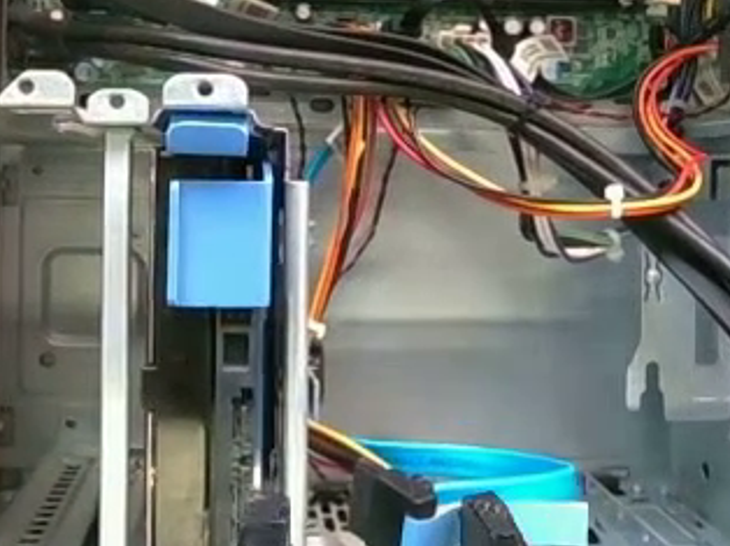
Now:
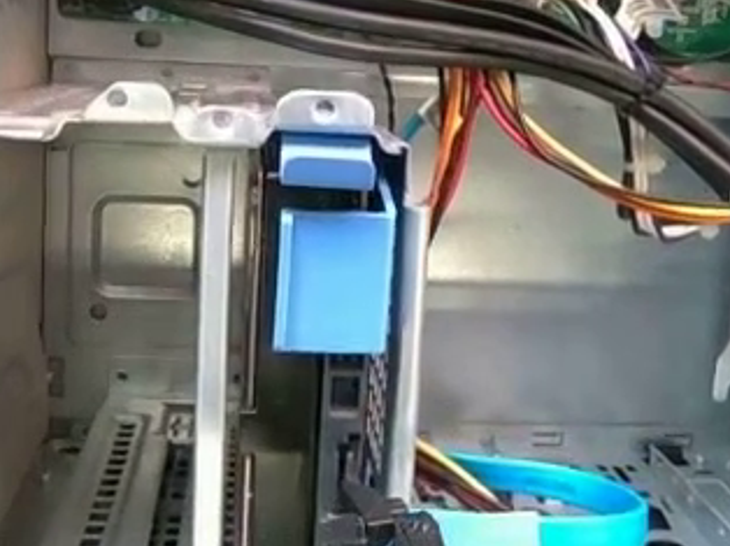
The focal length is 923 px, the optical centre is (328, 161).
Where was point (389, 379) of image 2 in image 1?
[277, 337]
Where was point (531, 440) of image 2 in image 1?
hidden
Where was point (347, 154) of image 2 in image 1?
[225, 126]
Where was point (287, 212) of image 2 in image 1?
[175, 181]
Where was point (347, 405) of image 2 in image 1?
[238, 360]
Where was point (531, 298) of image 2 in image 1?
[461, 335]
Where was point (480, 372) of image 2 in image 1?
[417, 410]
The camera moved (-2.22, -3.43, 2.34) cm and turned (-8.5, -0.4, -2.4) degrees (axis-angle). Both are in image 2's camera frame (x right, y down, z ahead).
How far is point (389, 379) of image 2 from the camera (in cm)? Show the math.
Same point in image 1: (277, 337)
Lens distortion: small
Corrected for the turn = (277, 337) rotated by (8.5, 0.4, 2.4) degrees = (280, 196)
Shift in y = 196 - 379 = -183 px
Pixels from centre = 196 - 161 = 35 px
Depth = (focal length * move down - pixels from centre * move ahead) / shift = (923 * (-3.43) - 35 * 2.34) / (-183) = (-3165.89 - 81.9) / (-183) = -3247.79 / (-183) = 17.7 cm
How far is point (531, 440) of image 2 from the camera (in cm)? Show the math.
Same point in image 1: hidden, so can't triangulate
Estimated depth ~ 34.3 cm
